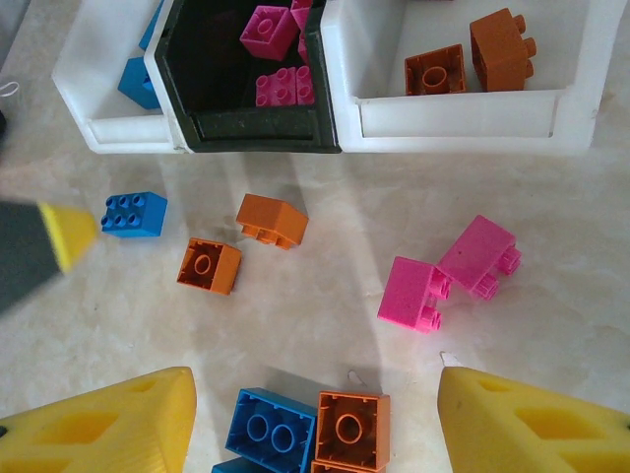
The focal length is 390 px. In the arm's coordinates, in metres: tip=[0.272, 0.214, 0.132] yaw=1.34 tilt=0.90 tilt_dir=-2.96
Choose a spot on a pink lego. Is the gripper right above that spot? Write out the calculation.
Pink lego: at (484, 250)
Where the gripper would land: (425, 383)
Gap right in the picture ~ 0.038 m
Gap up in the picture ~ 0.055 m
Picture right, in the arm's axes = (cos(yaw), sin(yaw)) = (cos(1.34), sin(1.34)) = (0.229, 0.973)
Picture up, in the arm's axes = (-sin(yaw), cos(yaw)) = (-0.973, 0.229)
Move = gap right * picture right + gap up * picture up = 0.038 * (0.229, 0.973) + 0.055 * (-0.973, 0.229) = (-0.045, 0.050) m
Goal = tip + move = (0.272, 0.214) + (-0.045, 0.050) = (0.227, 0.264) m
Length of the move = sqrt((-0.045)**2 + 0.050**2) = 0.067 m
Lined up (within 0.02 m)? 0.067 >= 0.02, so no
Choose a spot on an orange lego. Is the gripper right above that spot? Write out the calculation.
Orange lego: at (270, 221)
Where the gripper would land: (425, 383)
Gap right in the picture ~ -0.074 m
Gap up in the picture ~ 0.091 m
Picture right, in the arm's axes = (cos(yaw), sin(yaw)) = (cos(1.34), sin(1.34)) = (0.229, 0.973)
Picture up, in the arm's axes = (-sin(yaw), cos(yaw)) = (-0.973, 0.229)
Move = gap right * picture right + gap up * picture up = -0.074 * (0.229, 0.973) + 0.091 * (-0.973, 0.229) = (-0.105, -0.051) m
Goal = tip + move = (0.272, 0.214) + (-0.105, -0.051) = (0.167, 0.163) m
Length of the move = sqrt((-0.105)**2 + (-0.051)**2) = 0.117 m
Lined up (within 0.02 m)? 0.117 >= 0.02, so no
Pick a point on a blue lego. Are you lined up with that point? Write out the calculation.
Blue lego: at (272, 431)
Where the gripper would land: (425, 383)
Gap right in the picture ~ -0.077 m
Gap up in the picture ~ -0.022 m
Picture right, in the arm's axes = (cos(yaw), sin(yaw)) = (cos(1.34), sin(1.34)) = (0.229, 0.973)
Picture up, in the arm's axes = (-sin(yaw), cos(yaw)) = (-0.973, 0.229)
Move = gap right * picture right + gap up * picture up = -0.077 * (0.229, 0.973) + (-0.022) * (-0.973, 0.229) = (0.004, -0.080) m
Goal = tip + move = (0.272, 0.214) + (0.004, -0.080) = (0.276, 0.134) m
Length of the move = sqrt(0.004**2 + (-0.080)**2) = 0.080 m
Lined up (within 0.02 m)? 0.080 >= 0.02, so no
